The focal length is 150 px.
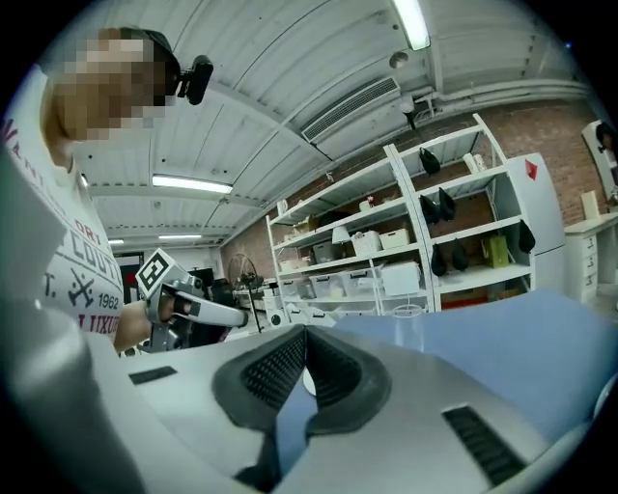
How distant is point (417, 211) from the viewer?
1.034 meters

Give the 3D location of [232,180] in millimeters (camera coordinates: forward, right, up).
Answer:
(2339, -1403, 1298)

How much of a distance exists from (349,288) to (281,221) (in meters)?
1.426

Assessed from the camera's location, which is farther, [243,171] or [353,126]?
[243,171]

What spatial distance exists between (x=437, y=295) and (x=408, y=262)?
1.234 feet

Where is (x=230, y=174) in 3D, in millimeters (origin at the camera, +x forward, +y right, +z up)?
(2153, -1347, 1332)

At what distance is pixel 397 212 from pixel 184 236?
15.475ft

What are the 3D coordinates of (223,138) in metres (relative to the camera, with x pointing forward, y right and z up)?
(1.440, -1.099, 1.463)

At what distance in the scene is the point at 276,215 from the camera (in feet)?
10.361

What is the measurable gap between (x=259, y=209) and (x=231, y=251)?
2.145m

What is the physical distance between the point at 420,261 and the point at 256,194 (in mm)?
3243

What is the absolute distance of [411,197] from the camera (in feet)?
3.450

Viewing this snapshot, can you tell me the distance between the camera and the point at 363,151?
5.899 ft

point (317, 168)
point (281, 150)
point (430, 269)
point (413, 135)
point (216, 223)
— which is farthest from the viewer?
point (216, 223)

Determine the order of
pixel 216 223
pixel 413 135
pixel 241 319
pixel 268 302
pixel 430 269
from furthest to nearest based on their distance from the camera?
pixel 216 223 → pixel 268 302 → pixel 413 135 → pixel 430 269 → pixel 241 319

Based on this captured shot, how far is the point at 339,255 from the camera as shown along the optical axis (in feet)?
5.662

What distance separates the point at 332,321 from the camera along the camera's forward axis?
155.1 centimetres

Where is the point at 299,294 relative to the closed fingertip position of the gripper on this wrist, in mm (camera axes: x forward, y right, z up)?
(1810, -114, -530)

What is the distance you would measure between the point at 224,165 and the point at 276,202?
4.148 feet

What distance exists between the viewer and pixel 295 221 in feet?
7.829

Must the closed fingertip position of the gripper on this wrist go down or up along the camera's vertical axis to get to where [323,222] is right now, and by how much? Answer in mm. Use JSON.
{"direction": "up", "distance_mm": 393}

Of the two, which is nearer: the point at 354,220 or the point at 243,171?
the point at 354,220

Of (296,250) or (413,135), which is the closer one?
(413,135)

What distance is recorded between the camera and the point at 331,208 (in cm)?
217.4

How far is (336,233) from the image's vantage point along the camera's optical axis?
61.62 inches

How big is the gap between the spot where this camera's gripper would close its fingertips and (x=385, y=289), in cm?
130.0

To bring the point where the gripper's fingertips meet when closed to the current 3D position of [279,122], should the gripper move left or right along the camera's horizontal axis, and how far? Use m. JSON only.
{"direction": "left", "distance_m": 0.330}
